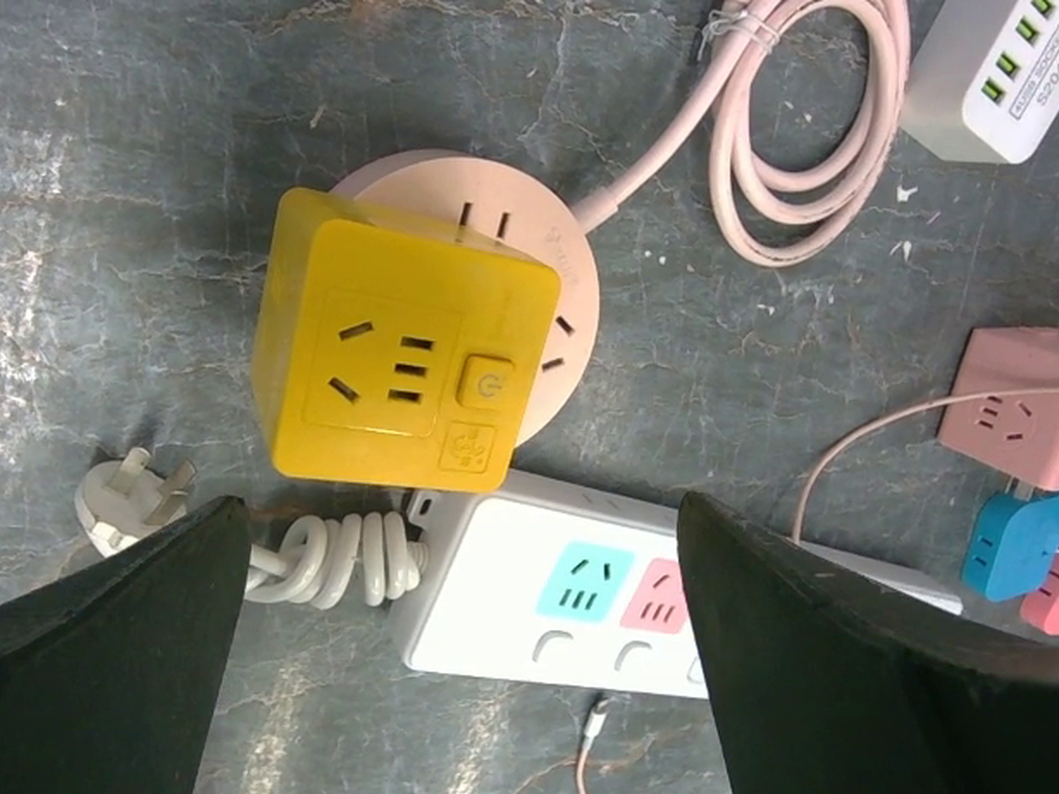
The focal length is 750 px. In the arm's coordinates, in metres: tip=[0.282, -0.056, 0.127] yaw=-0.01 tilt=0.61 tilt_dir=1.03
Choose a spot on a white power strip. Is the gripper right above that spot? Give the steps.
White power strip: at (546, 603)
Going straight down, the gripper lands at: (420, 454)
Gap right in the image ≈ 0.065 m
Gap up in the image ≈ -0.098 m
Image right, in the arm's axes = (cos(yaw), sin(yaw)) = (cos(-0.01), sin(-0.01)) = (1.000, -0.010)
Image up, in the arm's axes = (-sin(yaw), cos(yaw)) = (0.010, 1.000)
Move = gap right × image right + gap up × image up = 0.065 × (1.000, -0.010) + (-0.098) × (0.010, 1.000) = (0.064, -0.099) m
Goal = tip + move = (0.282, -0.056) + (0.064, -0.099) = (0.346, -0.155) m
Distance to move = √(0.064² + (-0.099)²) = 0.118 m
Lined up (within 0.02 m)? 0.118 ≥ 0.02, so no
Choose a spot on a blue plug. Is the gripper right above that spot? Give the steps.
Blue plug: at (1018, 526)
Going straight down, the gripper lands at: (420, 454)
Gap right in the image ≈ 0.357 m
Gap up in the image ≈ -0.131 m
Image right, in the arm's axes = (cos(yaw), sin(yaw)) = (cos(-0.01), sin(-0.01)) = (1.000, -0.010)
Image up, in the arm's axes = (-sin(yaw), cos(yaw)) = (0.010, 1.000)
Move = gap right × image right + gap up × image up = 0.357 × (1.000, -0.010) + (-0.131) × (0.010, 1.000) = (0.356, -0.135) m
Goal = tip + move = (0.282, -0.056) + (0.356, -0.135) = (0.638, -0.191) m
Distance to move = √(0.356² + (-0.135)²) = 0.381 m
Lined up (within 0.02 m)? 0.381 ≥ 0.02, so no
